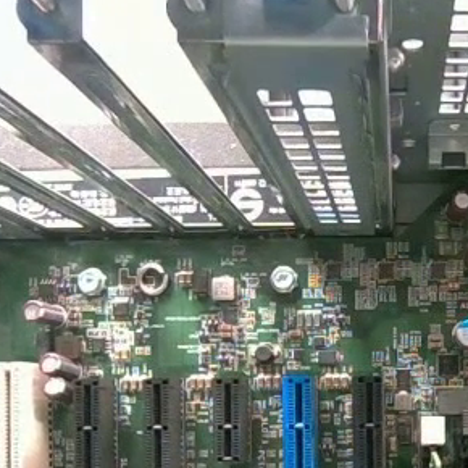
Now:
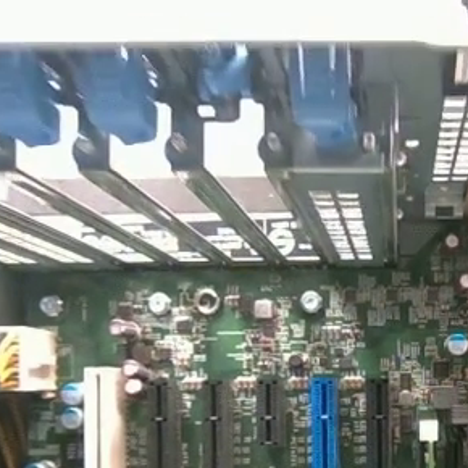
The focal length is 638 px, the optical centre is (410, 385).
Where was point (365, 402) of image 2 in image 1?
[352, 406]
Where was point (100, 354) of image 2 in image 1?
[17, 345]
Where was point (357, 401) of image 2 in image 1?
[342, 404]
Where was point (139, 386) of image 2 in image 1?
[62, 386]
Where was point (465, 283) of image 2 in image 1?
out of view
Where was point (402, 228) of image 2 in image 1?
[399, 187]
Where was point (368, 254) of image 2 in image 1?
[355, 215]
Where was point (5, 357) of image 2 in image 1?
out of view
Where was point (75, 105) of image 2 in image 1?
out of view
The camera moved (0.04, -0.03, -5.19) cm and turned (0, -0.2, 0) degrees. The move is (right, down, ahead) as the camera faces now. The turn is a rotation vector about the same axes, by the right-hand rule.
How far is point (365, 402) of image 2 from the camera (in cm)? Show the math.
Same point in image 1: (352, 406)
Lens distortion: small
Without the rotation = (352, 406) rotated by (0, 0.2, 0) degrees = (354, 406)
Parallax in x = 354 - 365 = -11 px
Pixels from centre = 354 - 410 = -56 px
Depth = (focal length · move right - pixels from centre · move ahead) / parallax = (638 · 0.04 - (-56) · (-5.19)) / (-11) = (25.52 - 290.64) / (-11) = -265.12 / (-11) = 24.1 cm
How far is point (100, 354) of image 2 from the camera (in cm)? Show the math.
Same point in image 1: (17, 345)
Lens distortion: small
Without the rotation = (17, 345) rotated by (0, 0.2, 0) degrees = (20, 345)
Parallax in x = 20 - 100 = -80 px
Pixels from centre = 20 - 410 = -390 px
Depth = (focal length · move right - pixels from centre · move ahead) / parallax = (638 · 0.04 - (-390) · (-5.19)) / (-80) = (25.52 - 2024.1) / (-80) = -1998.58 / (-80) = 25.0 cm
